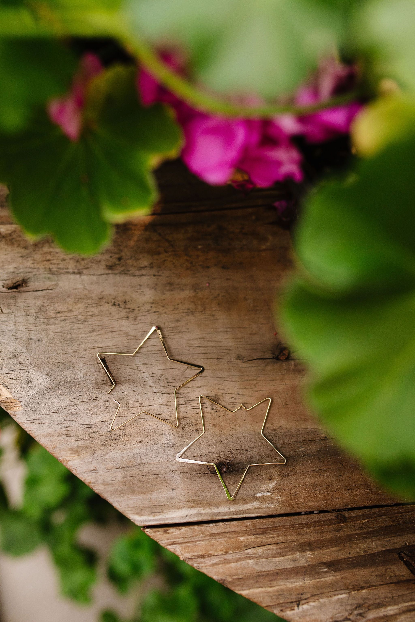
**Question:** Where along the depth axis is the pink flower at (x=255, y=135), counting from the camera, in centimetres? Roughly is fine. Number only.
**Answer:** 21

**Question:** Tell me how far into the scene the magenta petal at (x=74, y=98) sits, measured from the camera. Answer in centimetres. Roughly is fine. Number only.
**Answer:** 21

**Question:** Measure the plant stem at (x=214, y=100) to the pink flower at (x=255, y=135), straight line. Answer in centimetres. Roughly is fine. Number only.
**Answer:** 6

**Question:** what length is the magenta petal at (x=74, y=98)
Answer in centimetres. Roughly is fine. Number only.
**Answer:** 4

